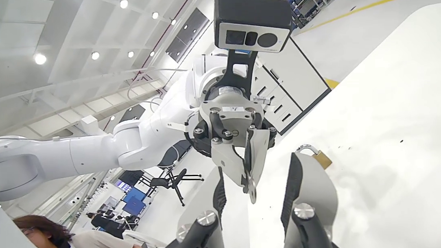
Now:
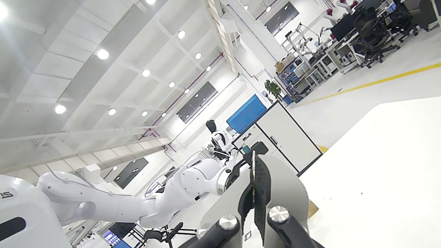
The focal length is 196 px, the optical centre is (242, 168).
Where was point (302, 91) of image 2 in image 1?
[307, 12]
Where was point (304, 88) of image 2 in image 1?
[310, 8]
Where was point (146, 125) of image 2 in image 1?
[135, 67]
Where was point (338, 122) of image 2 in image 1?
[351, 50]
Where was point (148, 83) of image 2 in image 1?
[128, 16]
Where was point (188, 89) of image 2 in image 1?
[174, 19]
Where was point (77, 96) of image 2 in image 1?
[55, 42]
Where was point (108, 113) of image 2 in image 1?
[92, 58]
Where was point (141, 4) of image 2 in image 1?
out of view
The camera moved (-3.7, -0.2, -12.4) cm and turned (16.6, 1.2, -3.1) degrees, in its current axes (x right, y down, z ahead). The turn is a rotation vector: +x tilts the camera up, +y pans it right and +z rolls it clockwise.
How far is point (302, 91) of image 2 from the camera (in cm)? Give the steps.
In image 1: (307, 12)
Lens distortion: too large to triangulate
Depth ≈ 615.8 cm
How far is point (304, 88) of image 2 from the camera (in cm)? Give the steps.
In image 1: (310, 8)
Lens distortion: too large to triangulate
Depth ≈ 613.0 cm
